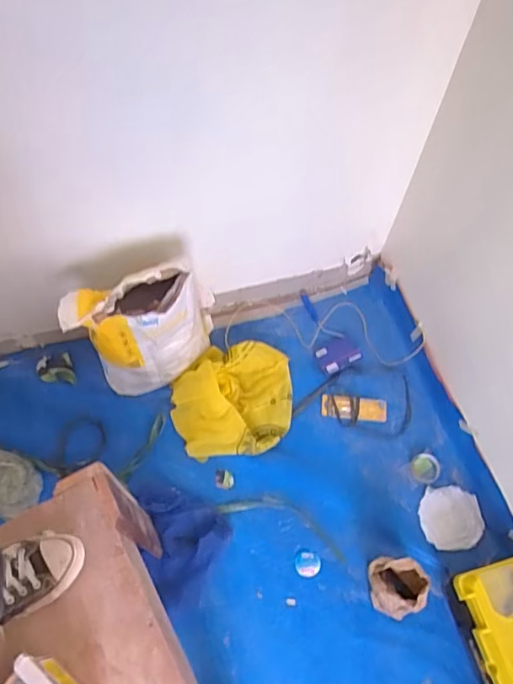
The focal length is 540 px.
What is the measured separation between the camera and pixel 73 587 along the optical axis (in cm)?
87.2

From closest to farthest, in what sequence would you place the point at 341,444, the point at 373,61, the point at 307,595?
the point at 373,61 → the point at 307,595 → the point at 341,444

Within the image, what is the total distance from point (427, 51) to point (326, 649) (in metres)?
1.43

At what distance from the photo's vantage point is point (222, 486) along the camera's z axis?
1521 millimetres

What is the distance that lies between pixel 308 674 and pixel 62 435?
0.95 metres

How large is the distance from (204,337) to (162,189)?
427 mm

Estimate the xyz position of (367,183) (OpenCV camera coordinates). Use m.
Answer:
(0.315, -0.450, 1.515)

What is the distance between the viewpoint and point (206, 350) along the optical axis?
1584 millimetres

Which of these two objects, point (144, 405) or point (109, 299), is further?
point (144, 405)

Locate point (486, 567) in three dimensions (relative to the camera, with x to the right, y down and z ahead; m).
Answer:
(0.551, 0.540, 1.294)

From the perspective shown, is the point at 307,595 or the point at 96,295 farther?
the point at 307,595

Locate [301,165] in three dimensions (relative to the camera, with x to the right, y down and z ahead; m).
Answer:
(0.122, -0.475, 1.439)

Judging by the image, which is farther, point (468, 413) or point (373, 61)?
point (468, 413)

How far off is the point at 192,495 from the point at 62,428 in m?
0.47

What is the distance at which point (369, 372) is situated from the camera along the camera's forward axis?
1.63 meters

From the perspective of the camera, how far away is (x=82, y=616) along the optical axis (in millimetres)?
859

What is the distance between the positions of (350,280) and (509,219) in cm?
52.9

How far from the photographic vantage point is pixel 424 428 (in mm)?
1580

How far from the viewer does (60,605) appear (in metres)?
0.86

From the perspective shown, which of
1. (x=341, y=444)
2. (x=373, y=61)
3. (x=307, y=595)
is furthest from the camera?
(x=341, y=444)

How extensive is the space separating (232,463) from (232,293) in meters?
0.53

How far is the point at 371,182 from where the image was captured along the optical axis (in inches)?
59.42

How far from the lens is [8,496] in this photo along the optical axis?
58.14 inches
